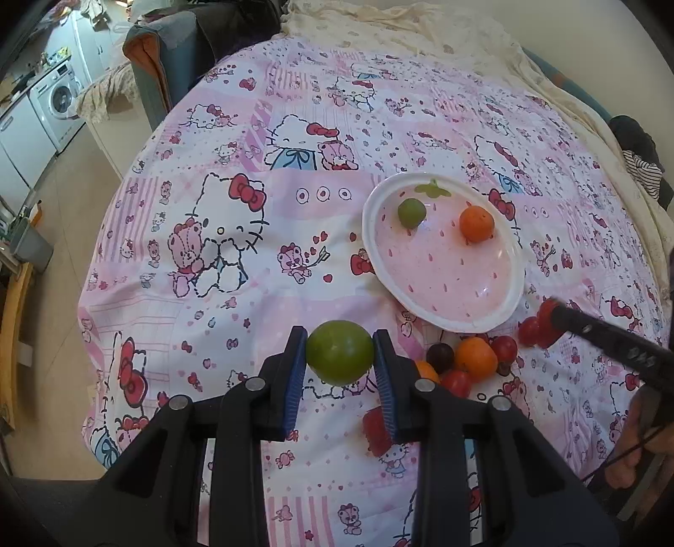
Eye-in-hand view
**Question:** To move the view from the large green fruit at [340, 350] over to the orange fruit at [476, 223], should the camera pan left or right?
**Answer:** Right

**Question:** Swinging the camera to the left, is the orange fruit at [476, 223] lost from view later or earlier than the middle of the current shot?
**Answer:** Earlier

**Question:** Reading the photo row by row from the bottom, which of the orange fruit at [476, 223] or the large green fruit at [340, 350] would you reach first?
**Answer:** The large green fruit

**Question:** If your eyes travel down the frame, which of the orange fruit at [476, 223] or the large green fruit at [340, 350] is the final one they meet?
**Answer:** The large green fruit

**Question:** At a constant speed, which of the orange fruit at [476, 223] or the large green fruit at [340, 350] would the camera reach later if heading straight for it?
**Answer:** The orange fruit

